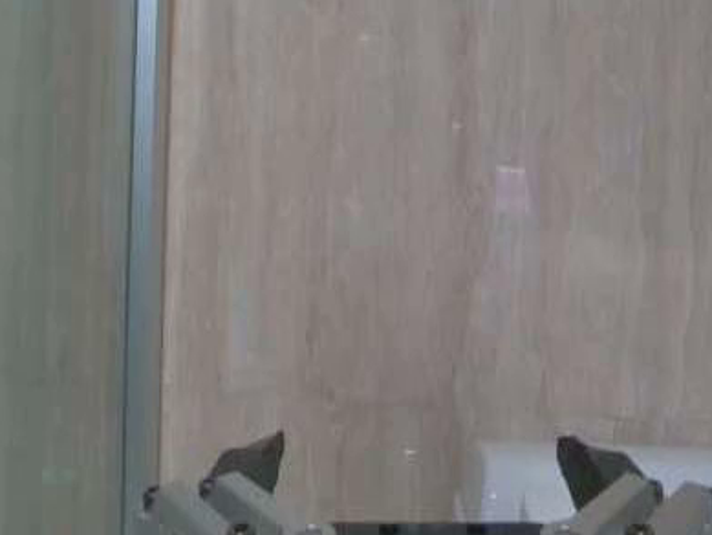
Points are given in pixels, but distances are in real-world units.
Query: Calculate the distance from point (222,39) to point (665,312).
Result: 23.4 inches
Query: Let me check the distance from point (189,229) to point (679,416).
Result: 24.4 inches
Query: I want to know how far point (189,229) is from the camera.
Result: 28.2 inches
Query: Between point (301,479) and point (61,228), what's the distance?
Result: 13.9 inches
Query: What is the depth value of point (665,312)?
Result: 27.9 inches
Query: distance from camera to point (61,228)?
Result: 28.1 inches
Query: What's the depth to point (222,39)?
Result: 28.4 inches
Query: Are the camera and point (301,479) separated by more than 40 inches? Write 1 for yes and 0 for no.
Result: 0
